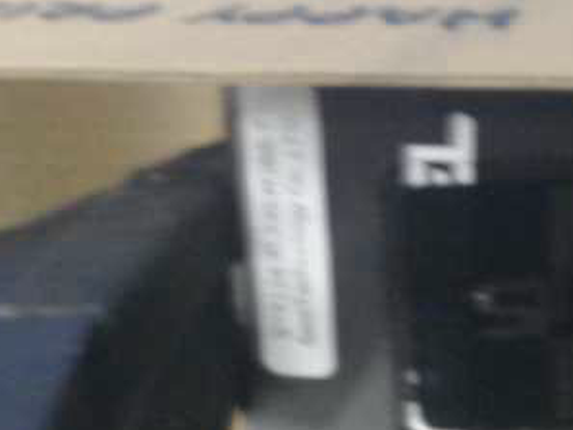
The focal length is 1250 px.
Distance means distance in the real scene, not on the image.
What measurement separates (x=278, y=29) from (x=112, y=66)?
0.061 ft

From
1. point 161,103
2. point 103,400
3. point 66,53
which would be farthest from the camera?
point 161,103

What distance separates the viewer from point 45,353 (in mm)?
90

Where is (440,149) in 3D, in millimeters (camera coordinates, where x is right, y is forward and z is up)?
(15, 124, 6)

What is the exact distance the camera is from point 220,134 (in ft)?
0.621

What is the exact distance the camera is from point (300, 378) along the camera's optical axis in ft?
0.452

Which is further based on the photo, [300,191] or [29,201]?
[29,201]

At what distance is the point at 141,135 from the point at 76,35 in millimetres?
66

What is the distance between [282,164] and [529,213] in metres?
0.025

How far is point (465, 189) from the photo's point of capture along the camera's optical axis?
0.125 metres

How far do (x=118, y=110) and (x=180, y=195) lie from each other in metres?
0.069

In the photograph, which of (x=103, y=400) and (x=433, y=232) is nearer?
(x=103, y=400)

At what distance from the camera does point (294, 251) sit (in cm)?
13.2

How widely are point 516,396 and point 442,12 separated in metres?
0.042

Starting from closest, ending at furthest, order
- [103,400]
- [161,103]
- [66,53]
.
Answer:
[103,400] → [66,53] → [161,103]

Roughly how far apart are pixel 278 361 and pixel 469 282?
0.075ft

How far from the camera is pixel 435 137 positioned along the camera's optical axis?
124 mm

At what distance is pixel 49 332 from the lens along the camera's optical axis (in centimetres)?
9.3

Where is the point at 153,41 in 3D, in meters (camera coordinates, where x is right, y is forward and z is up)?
(-0.013, 0.123, 0.017)

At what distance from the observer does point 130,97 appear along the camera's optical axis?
189 mm

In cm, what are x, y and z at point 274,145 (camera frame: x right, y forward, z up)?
(-0.1, 12.7, 0.7)

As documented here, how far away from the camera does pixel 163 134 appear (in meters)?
0.191

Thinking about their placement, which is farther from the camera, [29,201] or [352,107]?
[29,201]
